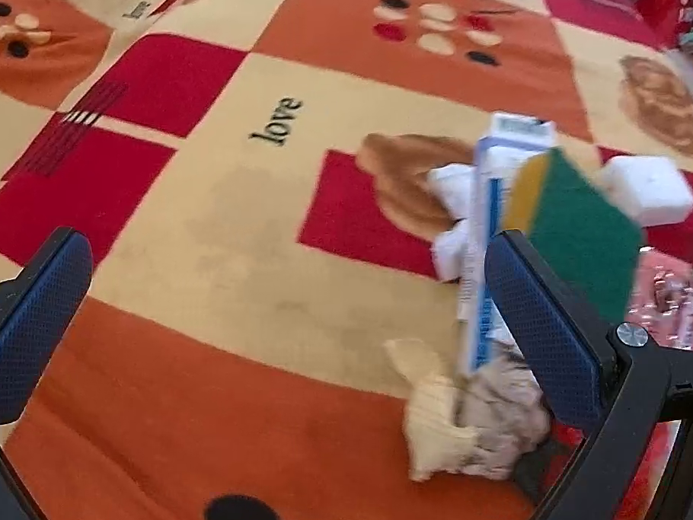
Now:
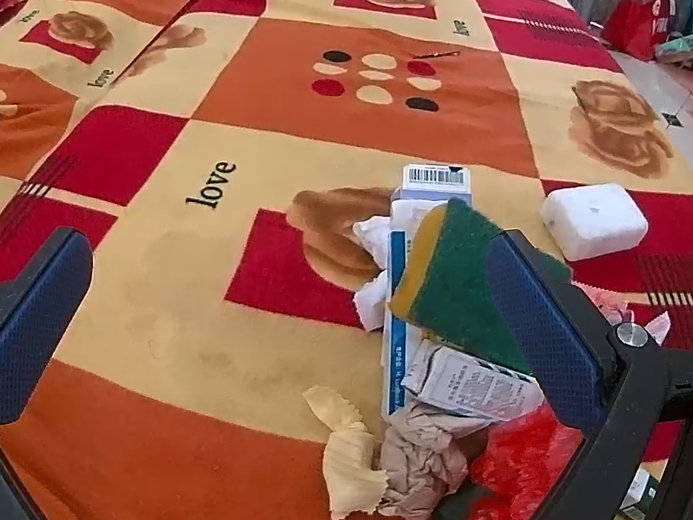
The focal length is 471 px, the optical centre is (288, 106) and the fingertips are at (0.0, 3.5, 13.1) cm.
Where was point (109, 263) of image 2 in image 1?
[169, 198]
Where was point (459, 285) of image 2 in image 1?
[565, 236]
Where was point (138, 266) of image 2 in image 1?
[201, 202]
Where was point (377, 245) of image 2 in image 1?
[454, 194]
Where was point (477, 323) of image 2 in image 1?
[585, 276]
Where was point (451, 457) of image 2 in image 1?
[536, 413]
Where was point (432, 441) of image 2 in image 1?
[525, 395]
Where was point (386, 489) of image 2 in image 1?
[472, 447]
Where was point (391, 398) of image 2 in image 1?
[475, 352]
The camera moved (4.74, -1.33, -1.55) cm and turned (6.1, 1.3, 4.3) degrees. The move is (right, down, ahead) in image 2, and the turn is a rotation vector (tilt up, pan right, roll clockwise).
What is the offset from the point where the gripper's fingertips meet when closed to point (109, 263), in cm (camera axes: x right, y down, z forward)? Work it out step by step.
Same point in image 1: (169, 198)
Lens distortion: too large to triangulate
Depth by eye ≈ 29.9 cm
Right of the camera ≈ -12.5 cm
Down from the camera ≈ 11.0 cm
Offset = (right, down, depth) − fingertips = (-12.5, 11.0, 29.9) − (0.0, 3.5, 13.1) = (-12.5, 7.5, 16.8) cm
Would closing now pinch that exact spot? no
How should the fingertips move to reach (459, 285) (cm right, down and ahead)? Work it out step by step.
Same point in image 1: (565, 236)
Lens distortion: too large to triangulate
Depth by eye ≈ 20.1 cm
Right of the camera ≈ 8.1 cm
Down from the camera ≈ 8.5 cm
Offset = (right, down, depth) − fingertips = (8.1, 8.5, 20.1) − (0.0, 3.5, 13.1) = (8.1, 5.0, 7.0) cm
Would closing now pinch that exact spot? no
